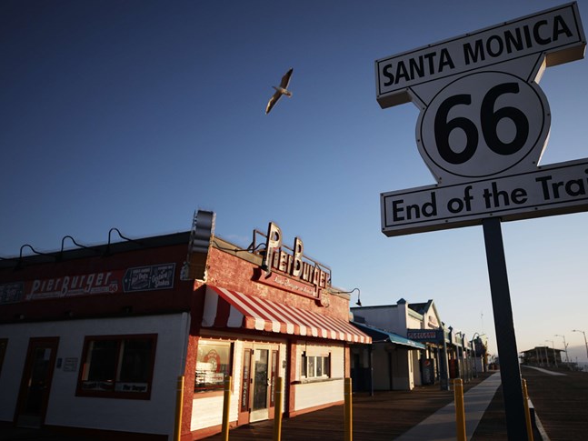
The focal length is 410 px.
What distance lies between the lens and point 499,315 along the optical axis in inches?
145

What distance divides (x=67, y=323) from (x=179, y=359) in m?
4.53

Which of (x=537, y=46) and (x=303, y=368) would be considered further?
(x=303, y=368)

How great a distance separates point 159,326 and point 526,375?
2319 inches

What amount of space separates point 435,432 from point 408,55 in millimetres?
9954

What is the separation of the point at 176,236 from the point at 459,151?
9042mm

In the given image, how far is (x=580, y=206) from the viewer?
11.7 feet

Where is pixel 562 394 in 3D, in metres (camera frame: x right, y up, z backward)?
(15.17, -9.83, -22.91)

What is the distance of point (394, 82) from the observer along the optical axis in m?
4.71

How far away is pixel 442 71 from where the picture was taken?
4457mm

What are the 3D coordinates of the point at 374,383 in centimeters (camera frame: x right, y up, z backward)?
(538, -1083, -2726)

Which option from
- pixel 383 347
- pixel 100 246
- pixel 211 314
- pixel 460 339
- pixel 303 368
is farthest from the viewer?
pixel 460 339

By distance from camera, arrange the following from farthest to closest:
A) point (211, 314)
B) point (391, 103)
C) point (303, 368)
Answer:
point (303, 368) → point (211, 314) → point (391, 103)

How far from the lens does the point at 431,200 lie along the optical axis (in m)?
4.13

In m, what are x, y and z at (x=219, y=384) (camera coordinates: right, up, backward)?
(-2.09, -4.59, -11.60)

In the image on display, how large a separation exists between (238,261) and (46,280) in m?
6.44

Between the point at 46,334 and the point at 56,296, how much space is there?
3.74ft

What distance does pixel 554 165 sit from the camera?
3691 millimetres

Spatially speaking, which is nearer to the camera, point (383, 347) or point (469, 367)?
point (383, 347)

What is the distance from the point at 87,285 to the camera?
41.5 feet

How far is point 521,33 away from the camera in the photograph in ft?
13.7

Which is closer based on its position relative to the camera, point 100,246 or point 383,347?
point 100,246

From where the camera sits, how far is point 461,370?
39.2 meters
